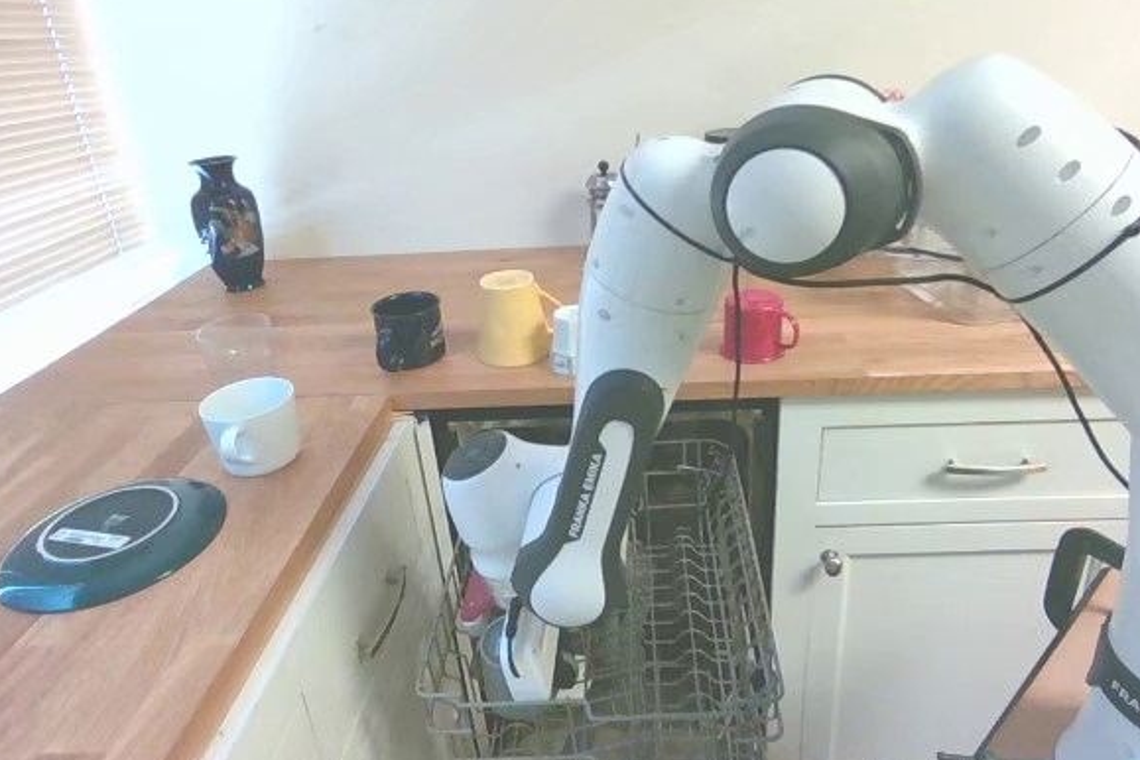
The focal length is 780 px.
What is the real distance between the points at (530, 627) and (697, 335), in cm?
35.7
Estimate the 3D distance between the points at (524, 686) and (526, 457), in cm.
23.0
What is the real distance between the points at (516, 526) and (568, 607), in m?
0.11
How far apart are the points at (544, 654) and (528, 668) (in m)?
0.04
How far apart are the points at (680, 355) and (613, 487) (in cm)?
11.9
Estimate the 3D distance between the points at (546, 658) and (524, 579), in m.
0.17
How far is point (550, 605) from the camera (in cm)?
66.7
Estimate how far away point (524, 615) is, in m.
0.79
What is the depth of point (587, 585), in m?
0.65
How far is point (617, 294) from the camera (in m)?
0.61
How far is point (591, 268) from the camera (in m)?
0.63
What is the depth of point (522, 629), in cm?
77.7
